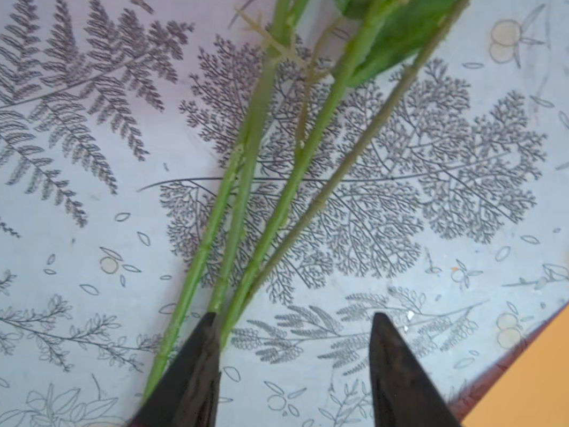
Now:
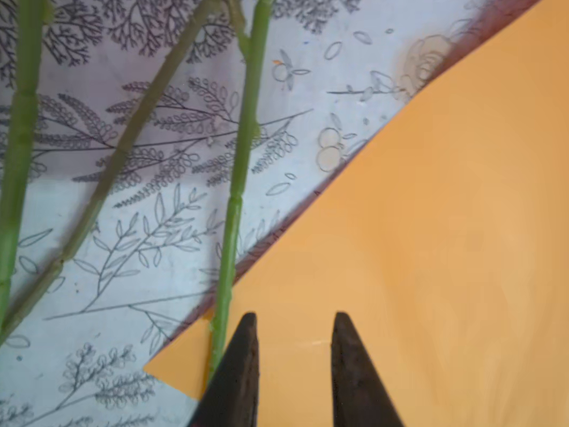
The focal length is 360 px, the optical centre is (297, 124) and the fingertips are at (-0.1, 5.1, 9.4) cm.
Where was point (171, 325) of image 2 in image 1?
out of view
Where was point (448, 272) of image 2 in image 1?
out of view
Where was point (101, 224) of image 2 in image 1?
[334, 386]
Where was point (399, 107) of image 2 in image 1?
out of view
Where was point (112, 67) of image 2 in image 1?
[339, 286]
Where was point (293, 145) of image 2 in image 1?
[474, 329]
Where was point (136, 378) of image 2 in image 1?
out of view
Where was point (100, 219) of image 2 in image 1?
[334, 383]
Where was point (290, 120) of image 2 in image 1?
[470, 309]
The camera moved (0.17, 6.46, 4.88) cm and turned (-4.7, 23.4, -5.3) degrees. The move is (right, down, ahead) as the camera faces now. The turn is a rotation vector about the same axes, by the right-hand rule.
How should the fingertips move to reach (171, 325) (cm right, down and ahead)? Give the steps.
In image 1: out of view, so can't triangulate
Depth by eye ≈ 12.9 cm
Right of the camera ≈ -4.5 cm
Down from the camera ≈ 6.7 cm
Offset = (right, down, depth) - fingertips = (-4.5, 6.7, 12.9) - (-0.1, 5.1, 9.4) = (-4.4, 1.6, 3.5) cm
If I closed now, would that point be between the fingertips? no
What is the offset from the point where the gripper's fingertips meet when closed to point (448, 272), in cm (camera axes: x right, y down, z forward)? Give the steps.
In image 1: out of view, so can't triangulate
Depth by eye ≈ 17.7 cm
Right of the camera ≈ 7.4 cm
Down from the camera ≈ 6.8 cm
Offset = (right, down, depth) - fingertips = (7.4, 6.8, 17.7) - (-0.1, 5.1, 9.4) = (7.5, 1.7, 8.3) cm
If I closed now, would that point be between the fingertips? no
